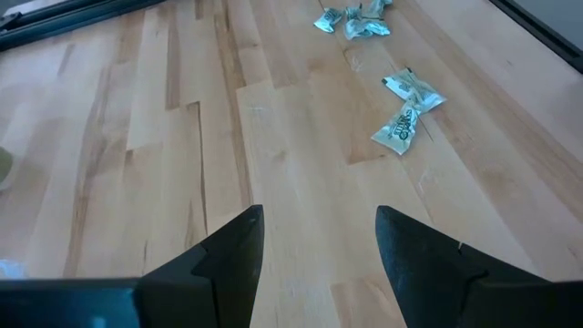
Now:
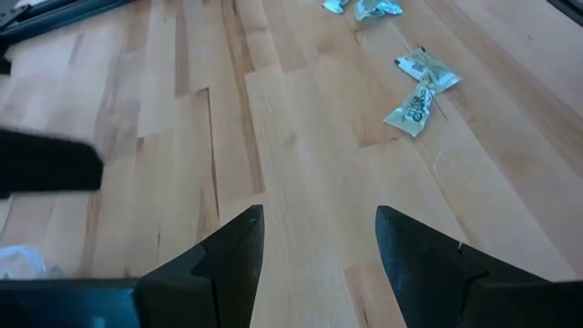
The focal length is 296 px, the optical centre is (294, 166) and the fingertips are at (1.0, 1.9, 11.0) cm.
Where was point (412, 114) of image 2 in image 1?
[399, 132]
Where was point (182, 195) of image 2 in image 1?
[170, 208]
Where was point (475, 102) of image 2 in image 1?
[458, 122]
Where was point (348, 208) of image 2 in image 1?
[336, 224]
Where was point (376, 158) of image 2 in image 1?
[364, 175]
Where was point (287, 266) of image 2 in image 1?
[275, 282]
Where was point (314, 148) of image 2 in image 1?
[304, 164]
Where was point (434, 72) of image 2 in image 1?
[420, 92]
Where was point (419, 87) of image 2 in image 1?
[405, 106]
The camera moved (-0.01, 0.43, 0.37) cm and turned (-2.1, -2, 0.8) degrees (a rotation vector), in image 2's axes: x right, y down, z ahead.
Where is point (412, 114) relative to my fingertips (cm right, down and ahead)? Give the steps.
Match in image 1: (399, 132)
Lens distortion: small
Corrected for the turn = (399, 132) rotated by (2.1, 2, -0.8) degrees = (411, 119)
Parallax in y = 119 − 114 = 5 px, too small to triangulate
Depth by eye ≈ 25.3 cm
Right of the camera = (x − centre x) × depth ÷ focal length = (412 − 294) × 25.3 ÷ 296 = 10.1 cm
Down from the camera = (y − centre y) × depth ÷ focal length = (114 − 166) × 25.3 ÷ 296 = -4.4 cm
From the fingertips = (right, down, depth) − fingertips = (10.1, -4.4, 25.3) − (1.0, 1.9, 11.0) = (9.1, -6.3, 14.3) cm
Between the fingers? no
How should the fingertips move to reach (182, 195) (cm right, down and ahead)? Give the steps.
Match in image 1: (170, 208)
Lens distortion: small
Corrected for the turn = (170, 208) rotated by (2.1, 2, -0.8) degrees = (183, 198)
Parallax in y = 198 − 195 = 3 px, too small to triangulate
Depth by eye ≈ 26.9 cm
Right of the camera = (x − centre x) × depth ÷ focal length = (182 − 294) × 26.9 ÷ 296 = -10.2 cm
Down from the camera = (y − centre y) × depth ÷ focal length = (195 − 166) × 26.9 ÷ 296 = 2.6 cm
From the fingertips = (right, down, depth) − fingertips = (-10.2, 2.6, 26.9) − (1.0, 1.9, 11.0) = (-11.2, 0.7, 15.9) cm
Between the fingers? no
